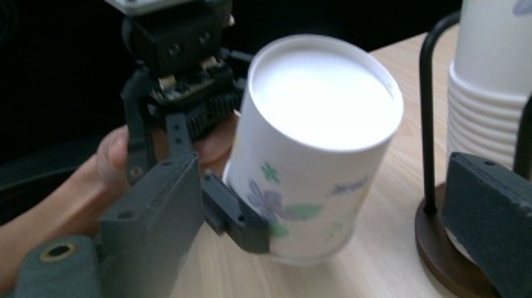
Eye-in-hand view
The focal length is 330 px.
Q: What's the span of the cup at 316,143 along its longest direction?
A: 7.6 cm
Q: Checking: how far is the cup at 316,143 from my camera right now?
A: 10.3 cm
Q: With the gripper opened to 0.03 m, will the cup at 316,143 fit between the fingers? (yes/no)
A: no
